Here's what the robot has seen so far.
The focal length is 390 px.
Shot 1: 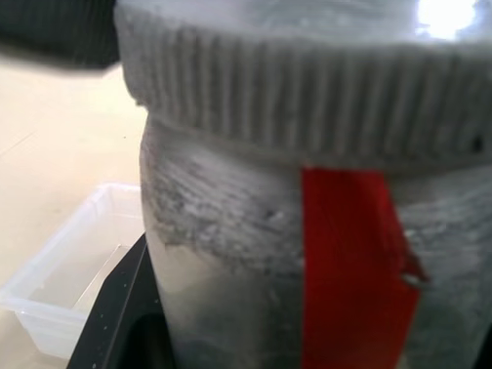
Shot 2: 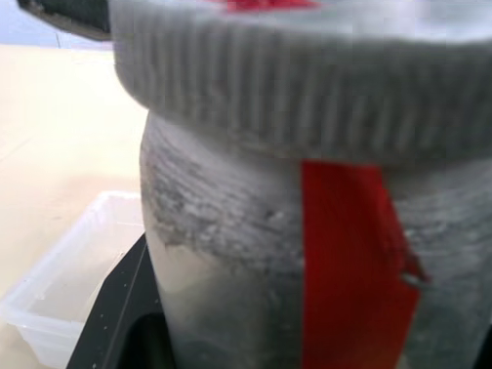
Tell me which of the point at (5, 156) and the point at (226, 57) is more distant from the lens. The point at (5, 156)
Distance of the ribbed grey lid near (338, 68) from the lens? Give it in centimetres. 4.5 cm
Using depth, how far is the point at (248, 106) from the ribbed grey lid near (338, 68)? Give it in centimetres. 1.2 cm
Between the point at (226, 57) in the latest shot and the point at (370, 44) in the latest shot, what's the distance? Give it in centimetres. 1.7 cm
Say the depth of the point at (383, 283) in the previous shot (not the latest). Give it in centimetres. 5.4 cm
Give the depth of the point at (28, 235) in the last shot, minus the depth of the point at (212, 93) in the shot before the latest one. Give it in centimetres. 24.8 cm
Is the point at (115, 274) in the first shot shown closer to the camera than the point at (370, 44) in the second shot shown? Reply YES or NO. NO
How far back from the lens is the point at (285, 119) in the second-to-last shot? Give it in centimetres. 4.7 cm
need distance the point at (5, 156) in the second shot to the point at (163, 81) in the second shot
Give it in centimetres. 42.2 cm
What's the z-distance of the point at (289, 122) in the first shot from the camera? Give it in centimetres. 4.7 cm
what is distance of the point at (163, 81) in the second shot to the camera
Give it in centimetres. 5.4 cm
